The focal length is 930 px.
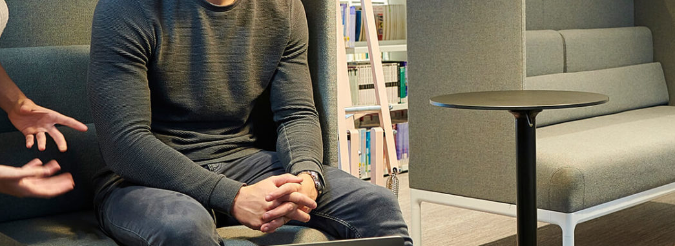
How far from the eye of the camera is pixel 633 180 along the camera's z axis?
3.08 meters

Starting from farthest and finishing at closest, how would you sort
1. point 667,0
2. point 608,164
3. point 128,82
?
point 667,0, point 608,164, point 128,82

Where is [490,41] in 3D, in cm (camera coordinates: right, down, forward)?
(52, -28, 315)

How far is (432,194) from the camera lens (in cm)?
339

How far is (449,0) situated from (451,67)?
238 millimetres

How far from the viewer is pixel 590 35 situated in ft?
13.2

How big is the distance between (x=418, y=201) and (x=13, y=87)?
165cm

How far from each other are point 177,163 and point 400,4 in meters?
3.17

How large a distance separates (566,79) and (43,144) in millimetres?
2302

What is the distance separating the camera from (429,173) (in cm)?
341

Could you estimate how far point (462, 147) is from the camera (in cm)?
325

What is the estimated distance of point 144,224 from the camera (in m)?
1.97

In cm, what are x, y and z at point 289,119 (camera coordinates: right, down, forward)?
(-11, -1, 231)

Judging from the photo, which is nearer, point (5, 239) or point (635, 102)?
point (5, 239)

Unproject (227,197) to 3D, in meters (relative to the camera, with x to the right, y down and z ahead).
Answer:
(-0.22, 0.16, 2.04)

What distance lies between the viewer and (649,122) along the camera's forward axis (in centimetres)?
370

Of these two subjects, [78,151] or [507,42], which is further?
[507,42]

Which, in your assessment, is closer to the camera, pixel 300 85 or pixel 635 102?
pixel 300 85

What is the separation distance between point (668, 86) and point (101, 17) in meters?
3.06

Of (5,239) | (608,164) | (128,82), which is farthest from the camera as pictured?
(608,164)

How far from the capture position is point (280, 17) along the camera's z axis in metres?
2.33

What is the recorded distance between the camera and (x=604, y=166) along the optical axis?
2.97m

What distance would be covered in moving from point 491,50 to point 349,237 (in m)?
1.24
